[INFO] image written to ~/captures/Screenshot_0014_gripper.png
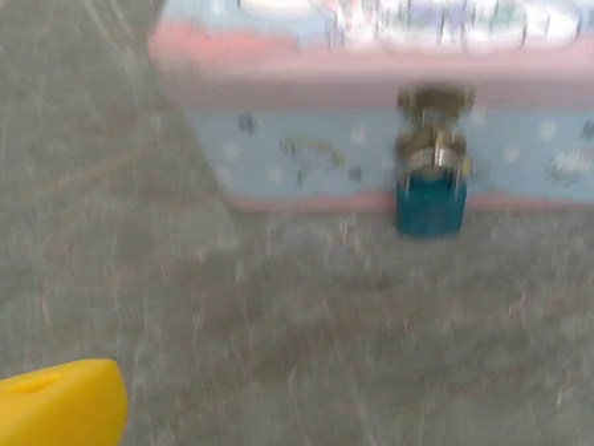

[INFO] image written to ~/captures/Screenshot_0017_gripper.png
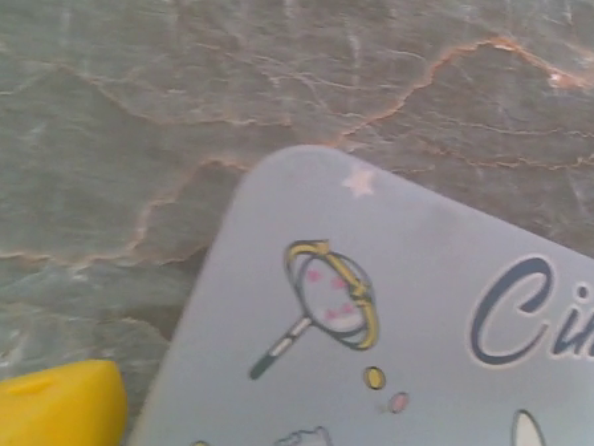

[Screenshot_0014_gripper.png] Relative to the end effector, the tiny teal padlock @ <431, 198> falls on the right.
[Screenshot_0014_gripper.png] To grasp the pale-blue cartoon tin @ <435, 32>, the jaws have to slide right.
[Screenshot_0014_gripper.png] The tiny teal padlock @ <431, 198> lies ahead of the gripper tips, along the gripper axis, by 93 mm.
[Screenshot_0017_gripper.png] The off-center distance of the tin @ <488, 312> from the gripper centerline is 35 mm right.
